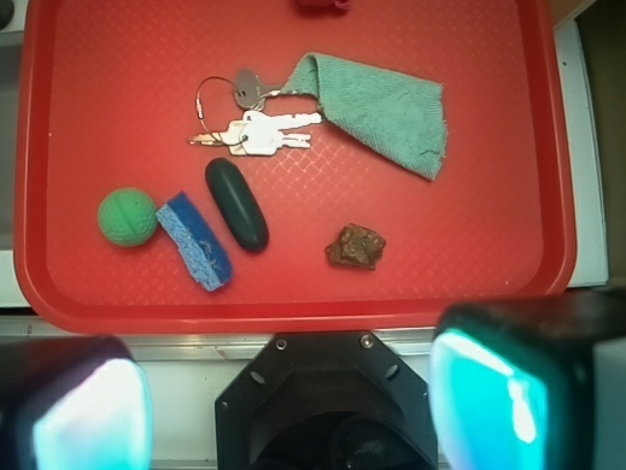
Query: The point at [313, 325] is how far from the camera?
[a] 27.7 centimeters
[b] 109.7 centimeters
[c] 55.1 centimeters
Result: [a] 27.7 centimeters
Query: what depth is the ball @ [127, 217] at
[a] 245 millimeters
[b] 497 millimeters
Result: [a] 245 millimeters
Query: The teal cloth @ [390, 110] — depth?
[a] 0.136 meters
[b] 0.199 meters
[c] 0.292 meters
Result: [c] 0.292 meters
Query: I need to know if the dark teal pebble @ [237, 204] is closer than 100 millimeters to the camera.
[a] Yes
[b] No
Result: [b] No
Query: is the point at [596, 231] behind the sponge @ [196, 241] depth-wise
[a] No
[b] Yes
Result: [b] Yes
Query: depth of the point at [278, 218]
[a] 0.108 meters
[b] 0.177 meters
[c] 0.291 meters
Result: [c] 0.291 meters
